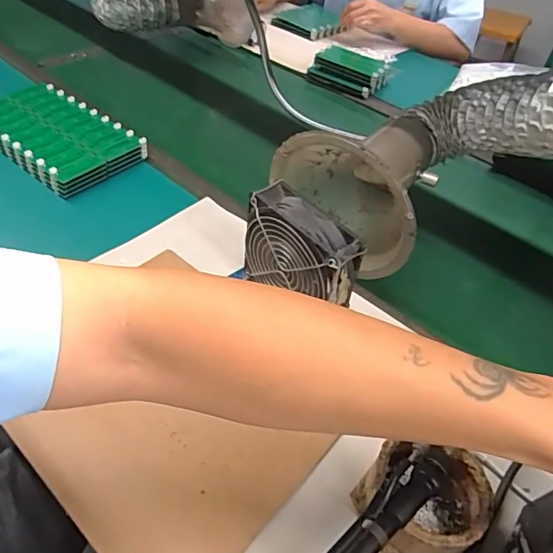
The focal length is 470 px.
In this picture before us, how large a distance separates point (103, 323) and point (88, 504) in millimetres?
204

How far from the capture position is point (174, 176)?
2.186 feet

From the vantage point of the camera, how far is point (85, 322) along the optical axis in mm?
236

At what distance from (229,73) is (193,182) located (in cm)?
42.2

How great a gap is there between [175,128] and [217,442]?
553 mm

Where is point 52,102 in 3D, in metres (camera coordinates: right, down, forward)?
(-0.355, -0.276, 0.725)

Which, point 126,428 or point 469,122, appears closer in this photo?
point 126,428

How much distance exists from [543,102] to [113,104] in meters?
0.68

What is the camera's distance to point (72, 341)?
9.16 inches

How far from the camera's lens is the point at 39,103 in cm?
71.8

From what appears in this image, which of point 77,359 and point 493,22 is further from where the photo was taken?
point 493,22

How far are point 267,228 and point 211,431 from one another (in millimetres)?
193

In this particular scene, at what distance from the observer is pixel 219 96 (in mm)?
869

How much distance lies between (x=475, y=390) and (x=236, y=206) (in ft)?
1.42

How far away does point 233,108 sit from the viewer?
851mm

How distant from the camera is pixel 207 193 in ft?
2.08

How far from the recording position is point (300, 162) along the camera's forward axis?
1.691 feet

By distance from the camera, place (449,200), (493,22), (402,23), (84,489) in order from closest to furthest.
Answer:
(84,489) < (449,200) < (402,23) < (493,22)

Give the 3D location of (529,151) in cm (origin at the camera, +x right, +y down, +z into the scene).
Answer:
(23.9, -11.9, 44.7)

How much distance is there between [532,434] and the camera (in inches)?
9.72

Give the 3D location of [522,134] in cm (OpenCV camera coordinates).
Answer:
(22.2, -12.9, 42.5)

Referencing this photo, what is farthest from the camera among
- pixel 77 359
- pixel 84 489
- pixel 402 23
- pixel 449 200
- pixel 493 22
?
pixel 493 22

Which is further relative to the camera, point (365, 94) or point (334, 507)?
point (365, 94)
